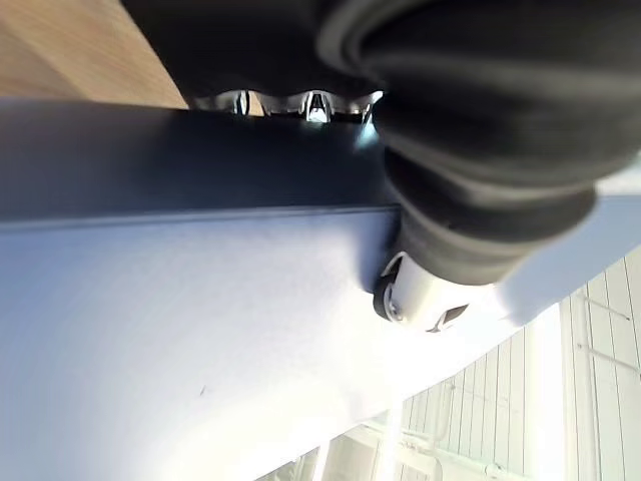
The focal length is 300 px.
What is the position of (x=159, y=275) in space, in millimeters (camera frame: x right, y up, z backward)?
(-40, -6, -72)

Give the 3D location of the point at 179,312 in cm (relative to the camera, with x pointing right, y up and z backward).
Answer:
(-4.0, -1.6, -8.0)

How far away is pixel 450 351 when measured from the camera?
18.9 centimetres

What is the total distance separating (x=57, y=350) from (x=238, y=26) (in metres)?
0.086

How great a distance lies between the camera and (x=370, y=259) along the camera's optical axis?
0.091m

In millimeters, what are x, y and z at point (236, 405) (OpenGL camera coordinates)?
(-40, -66, -129)

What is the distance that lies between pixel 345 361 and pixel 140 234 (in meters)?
0.102

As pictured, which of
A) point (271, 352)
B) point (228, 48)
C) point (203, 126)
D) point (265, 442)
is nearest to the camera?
point (228, 48)

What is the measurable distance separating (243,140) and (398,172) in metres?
0.044

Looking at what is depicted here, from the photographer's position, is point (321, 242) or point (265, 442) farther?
point (265, 442)

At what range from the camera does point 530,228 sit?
0.060 metres

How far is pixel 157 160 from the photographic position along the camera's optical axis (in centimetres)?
7.3

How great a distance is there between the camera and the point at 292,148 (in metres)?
0.086

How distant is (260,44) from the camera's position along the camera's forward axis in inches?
2.40

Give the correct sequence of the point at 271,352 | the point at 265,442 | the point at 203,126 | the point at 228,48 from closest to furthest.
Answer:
1. the point at 228,48
2. the point at 203,126
3. the point at 271,352
4. the point at 265,442

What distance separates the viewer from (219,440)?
0.147 meters

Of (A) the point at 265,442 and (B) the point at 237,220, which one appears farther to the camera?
(A) the point at 265,442

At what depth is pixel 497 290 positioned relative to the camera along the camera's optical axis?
13.9 centimetres

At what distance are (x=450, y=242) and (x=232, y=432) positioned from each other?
0.141 meters

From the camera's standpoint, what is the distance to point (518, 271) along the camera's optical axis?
5.36 inches

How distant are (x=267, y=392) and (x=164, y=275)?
82 millimetres

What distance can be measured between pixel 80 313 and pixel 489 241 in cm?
9.3

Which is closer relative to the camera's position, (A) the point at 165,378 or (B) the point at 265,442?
(A) the point at 165,378
